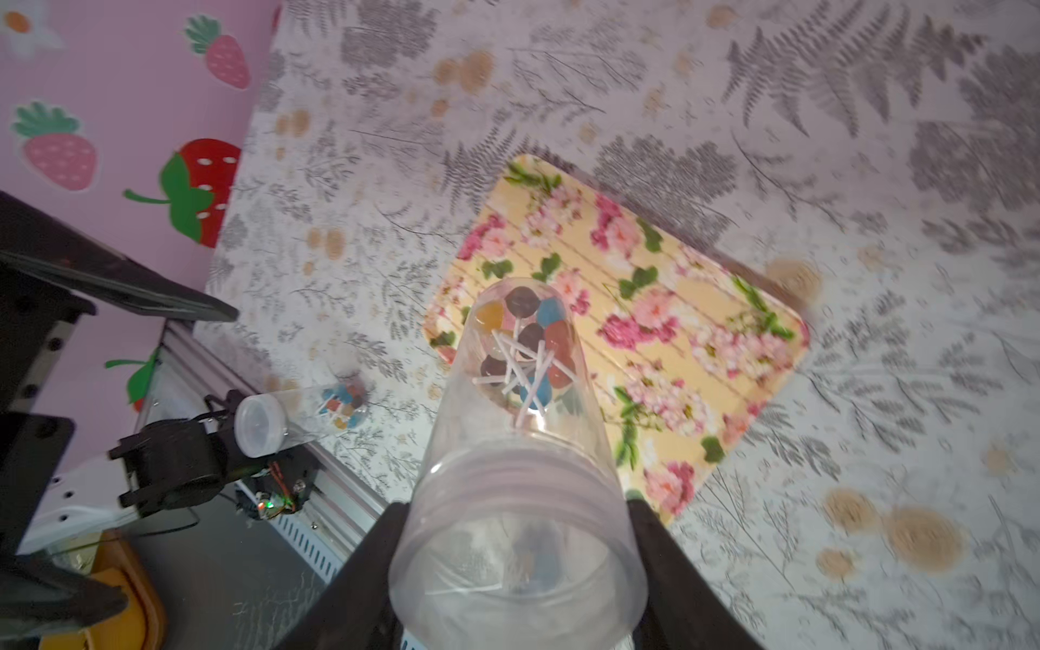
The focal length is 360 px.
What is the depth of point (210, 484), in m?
0.41
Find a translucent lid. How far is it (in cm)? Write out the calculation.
Location: (261, 425)
Edge pixels: (234, 425), (286, 425)
Apparent size = 286 - 234 = 52 px
Actual size ≈ 5.3 cm
Distance from the camera = focal length × actual size / apparent size = 360 × 5.3 / 52 = 36.7 cm
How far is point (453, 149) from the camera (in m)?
0.42
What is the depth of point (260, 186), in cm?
54.9
